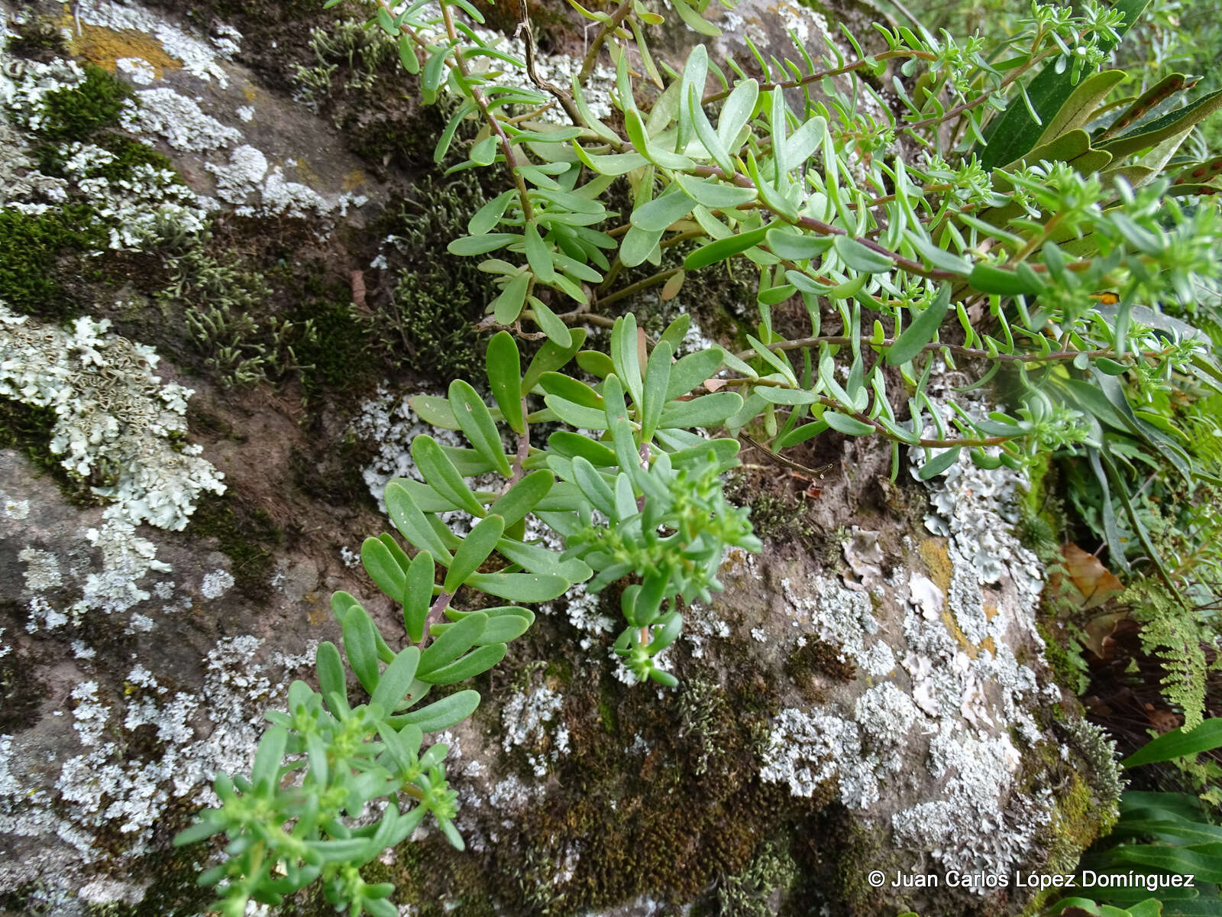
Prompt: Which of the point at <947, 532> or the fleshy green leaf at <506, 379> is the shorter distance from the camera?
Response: the fleshy green leaf at <506, 379>

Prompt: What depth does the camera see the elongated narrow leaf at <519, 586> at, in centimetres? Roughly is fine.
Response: 18 centimetres

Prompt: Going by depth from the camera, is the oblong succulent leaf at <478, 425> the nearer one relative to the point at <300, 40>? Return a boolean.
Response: true

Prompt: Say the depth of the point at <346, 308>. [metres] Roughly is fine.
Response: 0.24 metres

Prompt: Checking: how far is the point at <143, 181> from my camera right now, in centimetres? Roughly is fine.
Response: 22 centimetres

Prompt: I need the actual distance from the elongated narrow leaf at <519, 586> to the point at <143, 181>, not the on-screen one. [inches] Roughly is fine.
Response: 6 inches

